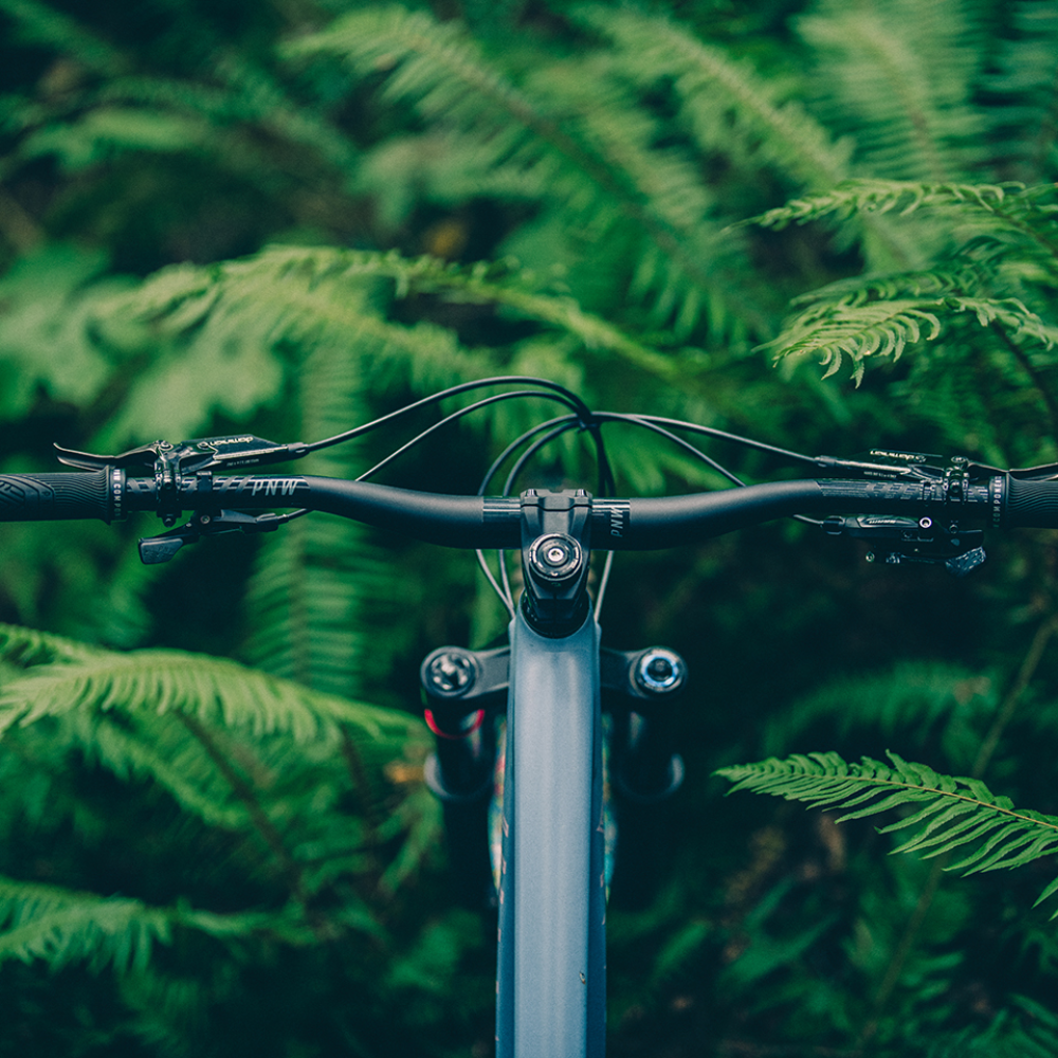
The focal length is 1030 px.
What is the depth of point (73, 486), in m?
0.578
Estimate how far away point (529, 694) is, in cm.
58.1
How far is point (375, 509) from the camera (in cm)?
60.3
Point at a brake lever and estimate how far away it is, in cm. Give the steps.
Position in the image: (190, 453)
Edges: (59, 459), (307, 449)
Size in the image = sqrt((307 - 59)**2 + (459 - 449)**2) = 248 px
Actual size ~ 14.3 cm
Distance = focal length * actual size / size in the image = 1030 * 14.3 / 248 = 59.4 cm
